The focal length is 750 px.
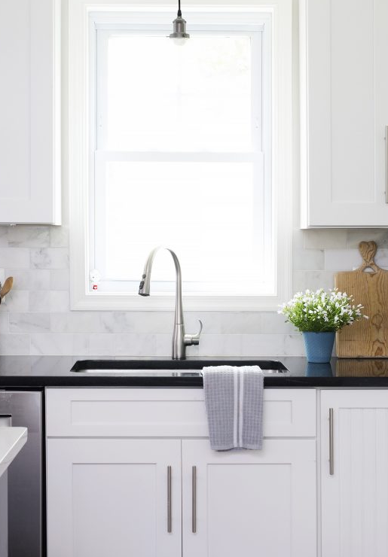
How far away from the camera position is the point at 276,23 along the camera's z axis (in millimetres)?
3068

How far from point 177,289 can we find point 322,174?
711mm

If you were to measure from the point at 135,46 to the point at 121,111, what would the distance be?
284 mm

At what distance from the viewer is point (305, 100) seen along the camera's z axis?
284cm

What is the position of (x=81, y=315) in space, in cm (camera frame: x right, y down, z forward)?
(-46, 15, 309)

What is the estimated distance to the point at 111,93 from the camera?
3.21m

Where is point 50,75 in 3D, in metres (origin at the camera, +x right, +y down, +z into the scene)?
(-0.54, -0.76, 2.78)

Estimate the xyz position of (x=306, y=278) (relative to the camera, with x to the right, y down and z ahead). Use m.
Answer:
(0.46, 0.00, 3.11)

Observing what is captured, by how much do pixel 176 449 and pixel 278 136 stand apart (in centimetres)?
136

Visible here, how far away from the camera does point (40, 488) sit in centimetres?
251

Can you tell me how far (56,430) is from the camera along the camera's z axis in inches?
99.2

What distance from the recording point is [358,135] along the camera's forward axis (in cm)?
282

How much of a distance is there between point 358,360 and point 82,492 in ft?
3.90

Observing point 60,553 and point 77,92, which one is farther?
point 77,92

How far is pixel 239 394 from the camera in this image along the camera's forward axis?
8.13 feet

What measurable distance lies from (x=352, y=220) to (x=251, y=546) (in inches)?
48.3

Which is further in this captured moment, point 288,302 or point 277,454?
point 288,302

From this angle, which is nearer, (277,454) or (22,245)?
(277,454)

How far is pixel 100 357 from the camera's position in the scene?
3051 millimetres

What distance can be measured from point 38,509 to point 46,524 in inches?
2.6

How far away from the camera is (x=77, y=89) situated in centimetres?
307
